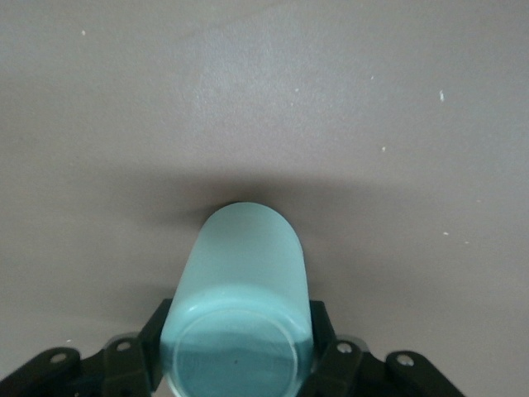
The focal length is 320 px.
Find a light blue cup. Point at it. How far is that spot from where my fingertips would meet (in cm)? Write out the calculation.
Where the fingertips would meet: pixel (245, 316), depth ≈ 16.4 cm
Light blue cup: pixel (235, 339), depth ≈ 10.8 cm
Ahead = object depth − fingertip depth = 10.8 − 16.4 = -5.6 cm
Right of the fingertips ≈ 0.0 cm
Down from the fingertips ≈ -1.2 cm
Total distance = √(ahead² + right² + down²) = √((-5.6)² + 0.0² + (-1.2)²) = 5.7 cm
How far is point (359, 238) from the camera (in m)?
0.19
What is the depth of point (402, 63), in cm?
17.4
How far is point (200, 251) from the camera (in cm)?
14.8
